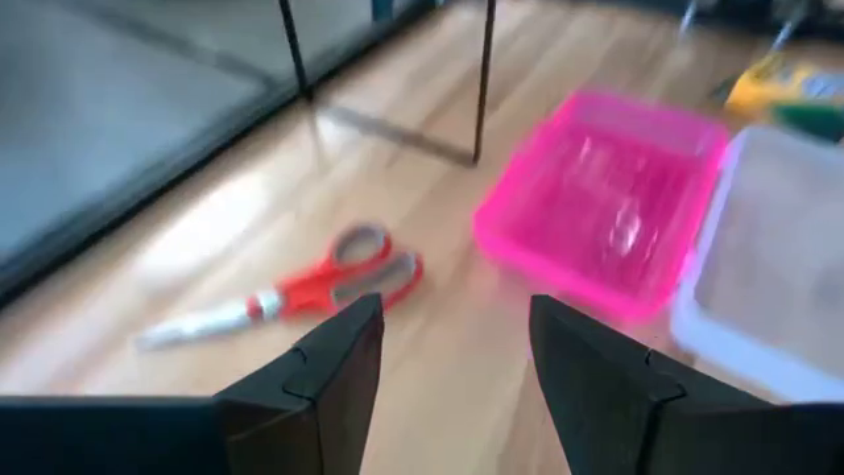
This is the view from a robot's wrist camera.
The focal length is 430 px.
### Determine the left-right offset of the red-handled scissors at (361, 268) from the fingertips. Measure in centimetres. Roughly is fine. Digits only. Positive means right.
-5

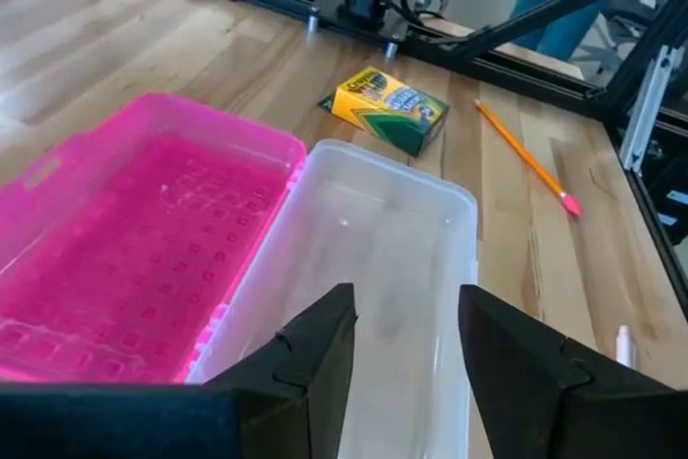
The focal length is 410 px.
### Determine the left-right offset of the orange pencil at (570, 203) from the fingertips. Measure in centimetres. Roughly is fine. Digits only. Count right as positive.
18

